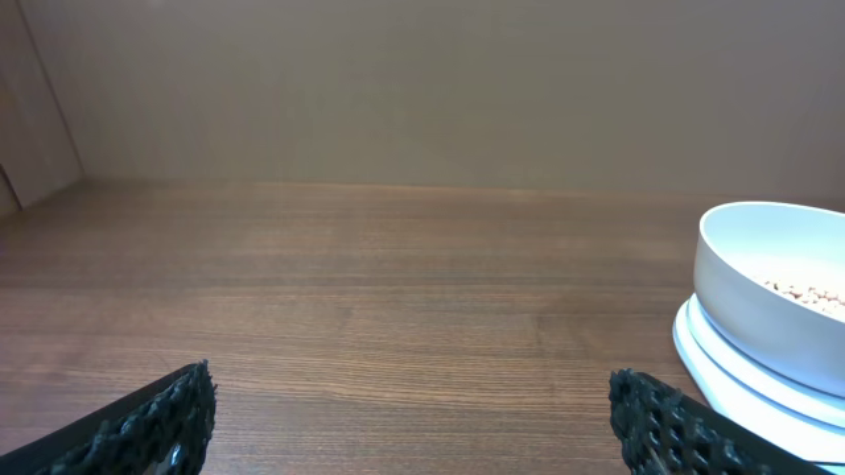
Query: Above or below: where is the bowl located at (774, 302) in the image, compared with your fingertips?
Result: above
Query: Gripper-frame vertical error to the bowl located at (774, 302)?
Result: down: 6.6 centimeters
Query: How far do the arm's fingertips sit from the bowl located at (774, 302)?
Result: about 24.7 centimeters
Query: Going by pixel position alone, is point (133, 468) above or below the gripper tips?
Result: below
